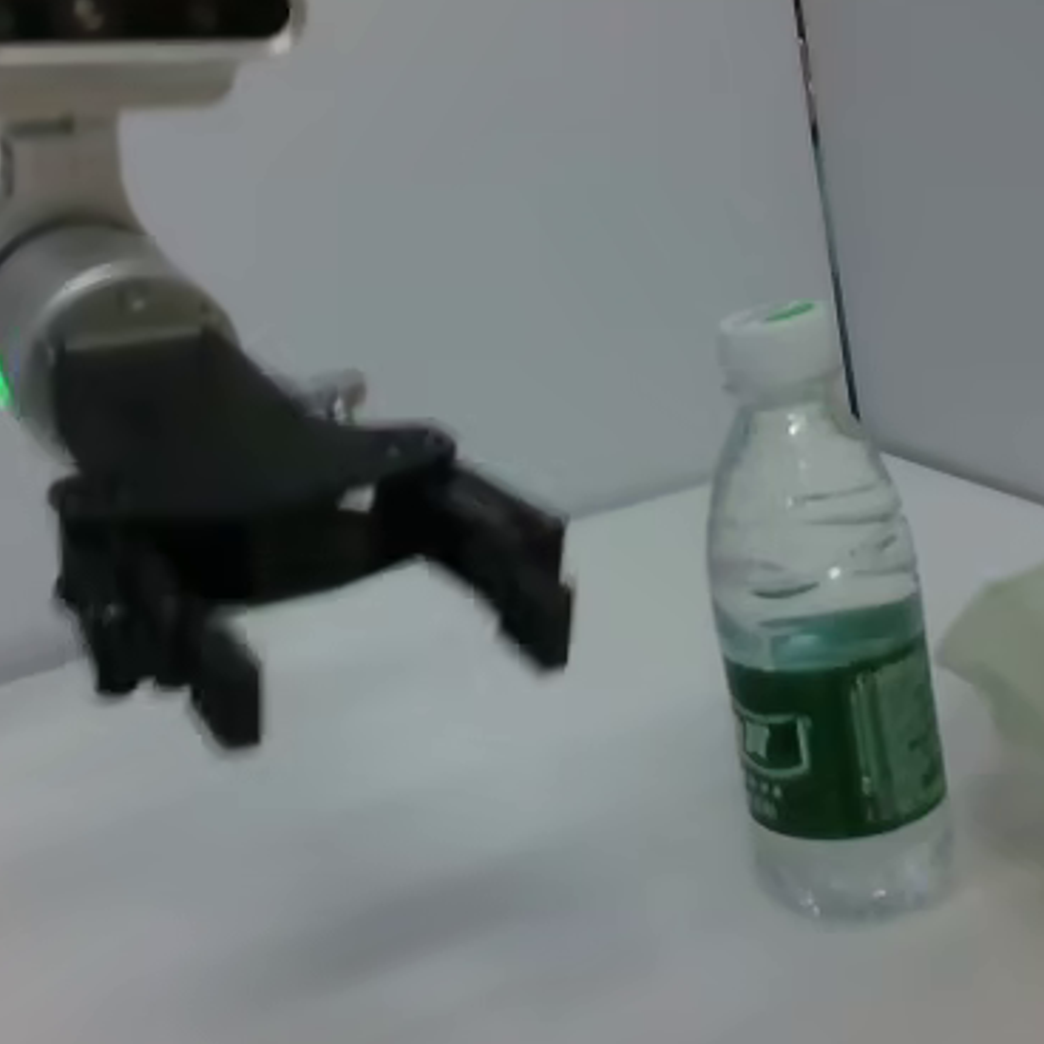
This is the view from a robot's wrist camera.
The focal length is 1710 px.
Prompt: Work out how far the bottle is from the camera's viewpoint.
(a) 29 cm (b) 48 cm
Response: (b) 48 cm

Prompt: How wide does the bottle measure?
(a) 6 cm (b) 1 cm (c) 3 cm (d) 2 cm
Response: (a) 6 cm

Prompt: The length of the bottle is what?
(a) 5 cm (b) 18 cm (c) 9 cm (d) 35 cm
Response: (b) 18 cm

